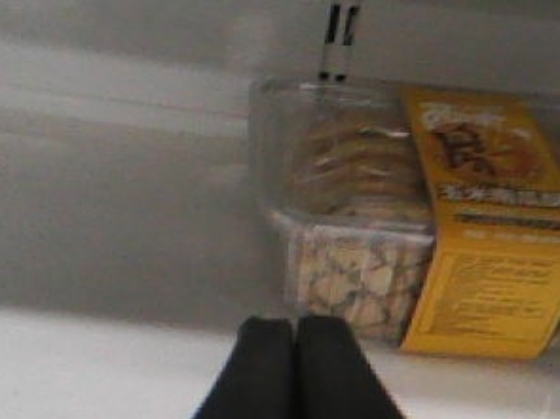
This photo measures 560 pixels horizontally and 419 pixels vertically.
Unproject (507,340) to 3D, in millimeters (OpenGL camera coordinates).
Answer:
(118, -68, -488)

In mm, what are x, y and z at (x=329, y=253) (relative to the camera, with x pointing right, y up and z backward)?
(24, -21, -456)

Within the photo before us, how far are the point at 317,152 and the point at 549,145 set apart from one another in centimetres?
13.5

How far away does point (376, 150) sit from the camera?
50.4cm

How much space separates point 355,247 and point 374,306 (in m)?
0.04

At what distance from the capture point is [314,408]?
94 mm

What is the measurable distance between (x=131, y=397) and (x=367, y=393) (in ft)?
1.22

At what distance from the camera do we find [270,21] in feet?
2.02

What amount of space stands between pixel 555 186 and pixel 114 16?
1.015 ft

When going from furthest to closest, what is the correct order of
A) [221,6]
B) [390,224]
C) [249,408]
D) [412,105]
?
1. [221,6]
2. [412,105]
3. [390,224]
4. [249,408]

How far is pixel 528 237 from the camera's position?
17.62 inches

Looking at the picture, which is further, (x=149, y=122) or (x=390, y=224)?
(x=149, y=122)

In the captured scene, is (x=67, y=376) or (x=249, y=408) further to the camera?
(x=67, y=376)

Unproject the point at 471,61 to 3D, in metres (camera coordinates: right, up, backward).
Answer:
(0.129, 0.099, -0.622)

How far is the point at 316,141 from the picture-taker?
1.672 feet

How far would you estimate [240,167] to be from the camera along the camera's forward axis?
62.9 cm

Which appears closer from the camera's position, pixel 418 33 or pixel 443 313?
pixel 443 313

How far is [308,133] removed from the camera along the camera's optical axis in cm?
51.7

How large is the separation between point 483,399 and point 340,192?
0.13 m

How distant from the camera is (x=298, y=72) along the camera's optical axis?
634 millimetres

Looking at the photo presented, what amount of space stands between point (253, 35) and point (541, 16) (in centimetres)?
18.9

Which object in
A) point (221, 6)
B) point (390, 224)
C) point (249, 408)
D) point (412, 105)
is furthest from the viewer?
point (221, 6)

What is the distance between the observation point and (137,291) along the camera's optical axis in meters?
0.52
